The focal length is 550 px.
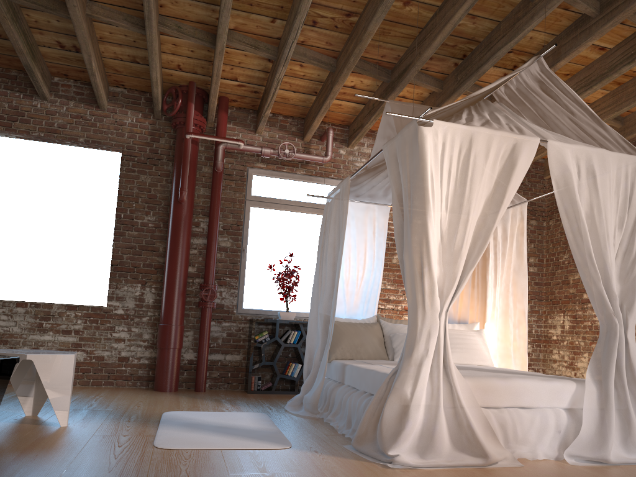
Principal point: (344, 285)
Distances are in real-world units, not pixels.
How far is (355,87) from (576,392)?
156 inches

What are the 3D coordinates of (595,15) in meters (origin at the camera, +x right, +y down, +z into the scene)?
(2.02, -2.19, 4.44)

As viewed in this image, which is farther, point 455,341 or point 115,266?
point 115,266

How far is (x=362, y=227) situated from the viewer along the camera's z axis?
18.5 ft

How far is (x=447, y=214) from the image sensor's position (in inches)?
136

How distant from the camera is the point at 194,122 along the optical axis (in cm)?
611

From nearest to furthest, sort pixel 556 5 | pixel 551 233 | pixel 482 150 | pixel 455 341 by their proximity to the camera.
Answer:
pixel 482 150, pixel 556 5, pixel 455 341, pixel 551 233

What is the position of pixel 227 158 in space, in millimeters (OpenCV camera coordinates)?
(-1413, -1528, 6548)

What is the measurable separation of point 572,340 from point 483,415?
4.23 m

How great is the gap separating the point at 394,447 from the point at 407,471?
0.55ft

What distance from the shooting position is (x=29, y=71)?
5.39 m

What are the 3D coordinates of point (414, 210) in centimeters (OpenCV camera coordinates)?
(43, -47, 342)

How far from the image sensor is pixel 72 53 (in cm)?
555

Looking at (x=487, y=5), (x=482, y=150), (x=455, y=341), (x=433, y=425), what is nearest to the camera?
(x=433, y=425)

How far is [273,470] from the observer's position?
2866 millimetres

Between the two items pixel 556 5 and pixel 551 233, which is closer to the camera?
pixel 556 5

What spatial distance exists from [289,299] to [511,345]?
2535mm

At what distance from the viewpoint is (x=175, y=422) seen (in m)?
4.04

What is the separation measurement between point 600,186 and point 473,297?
7.87ft

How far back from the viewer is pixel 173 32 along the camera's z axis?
16.2 ft

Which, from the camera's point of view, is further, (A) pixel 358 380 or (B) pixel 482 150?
(A) pixel 358 380

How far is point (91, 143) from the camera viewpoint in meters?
6.15

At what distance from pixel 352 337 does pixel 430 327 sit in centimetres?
193
